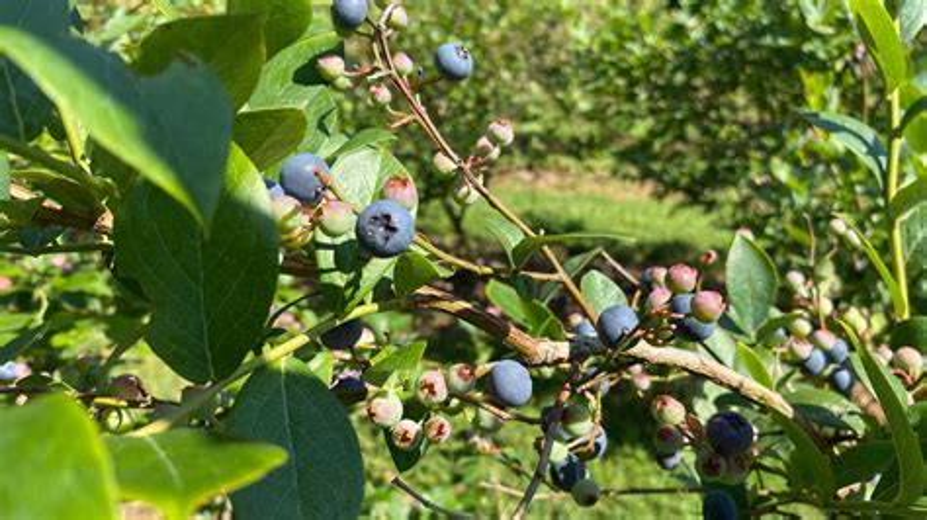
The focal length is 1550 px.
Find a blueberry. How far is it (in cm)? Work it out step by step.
Location: (386, 229)
Edge pixels: (354, 227), (413, 231)
Span in pixels = √((413 − 354)² + (231 − 227)²) = 59 px
Real span ≈ 1.5 cm
Depth = focal length × real span / span in pixels = 1550 × 1.5 / 59 = 39.4 cm
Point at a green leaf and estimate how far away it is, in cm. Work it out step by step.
Location: (202, 272)
Edge pixels: (204, 382), (233, 149)
Span in pixels = √((233 − 204)² + (382 − 149)²) = 235 px
Real span ≈ 5.6 cm
Depth = focal length × real span / span in pixels = 1550 × 5.6 / 235 = 36.9 cm
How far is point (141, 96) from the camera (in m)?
0.289
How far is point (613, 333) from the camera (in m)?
0.449
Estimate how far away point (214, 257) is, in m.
0.370
